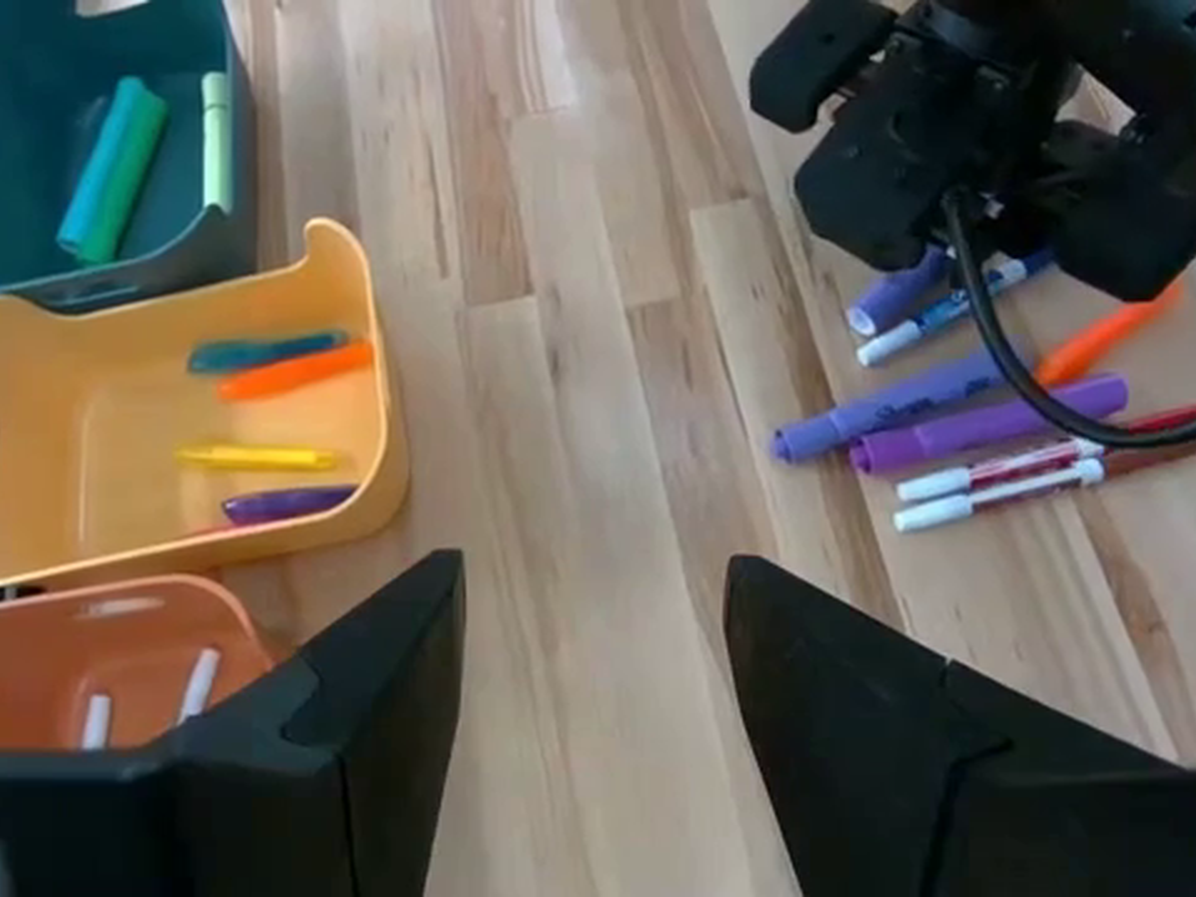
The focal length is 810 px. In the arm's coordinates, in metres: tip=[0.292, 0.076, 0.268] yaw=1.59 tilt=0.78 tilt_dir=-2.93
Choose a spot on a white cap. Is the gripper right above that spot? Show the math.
White cap: pixel (948, 509)
Where the gripper would land: (679, 745)
Gap right in the image ≈ 0.126 m
Gap up in the image ≈ 0.096 m
Image right, in the arm's axes = (cos(yaw), sin(yaw)) = (cos(1.59), sin(1.59)) = (-0.019, 1.000)
Image up, in the arm's axes = (-sin(yaw), cos(yaw)) = (-1.000, -0.019)
Move = gap right · image right + gap up · image up = 0.126 · (-0.019, 1.000) + 0.096 · (-1.000, -0.019) = (-0.098, 0.124) m
New position = tip + move = (0.292, 0.076) + (-0.098, 0.124) = (0.194, 0.200) m
Length of the move = √((-0.098)² + 0.124²) = 0.158 m
Lined up (within 0.02 m)? 0.158 ≥ 0.02, so no
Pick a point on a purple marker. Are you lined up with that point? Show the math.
Purple marker: pixel (893, 449)
Where the gripper would land: (679, 745)
Gap right in the image ≈ 0.105 m
Gap up in the image ≈ 0.123 m
Image right, in the arm's axes = (cos(yaw), sin(yaw)) = (cos(1.59), sin(1.59)) = (-0.019, 1.000)
Image up, in the arm's axes = (-sin(yaw), cos(yaw)) = (-1.000, -0.019)
Move = gap right · image right + gap up · image up = 0.105 · (-0.019, 1.000) + 0.123 · (-1.000, -0.019) = (-0.125, 0.103) m
New position = tip + move = (0.292, 0.076) + (-0.125, 0.103) = (0.167, 0.179) m
Length of the move = √((-0.125)² + 0.103²) = 0.162 m
Lined up (within 0.02 m)? 0.162 ≥ 0.02, so no
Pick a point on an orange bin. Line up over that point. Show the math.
Orange bin: pixel (73, 507)
Where the gripper would land: (679, 745)
Gap right in the image ≈ -0.300 m
Gap up in the image ≈ 0.119 m
Image right, in the arm's axes = (cos(yaw), sin(yaw)) = (cos(1.59), sin(1.59)) = (-0.019, 1.000)
Image up, in the arm's axes = (-sin(yaw), cos(yaw)) = (-1.000, -0.019)
Move = gap right · image right + gap up · image up = -0.300 · (-0.019, 1.000) + 0.119 · (-1.000, -0.019) = (-0.113, -0.302) m
New position = tip + move = (0.292, 0.076) + (-0.113, -0.302) = (0.179, -0.226) m
Length of the move = √((-0.113)² + (-0.302)²) = 0.322 m
Lined up before moving (within 0.02 m)? 0.322 ≥ 0.02, so no
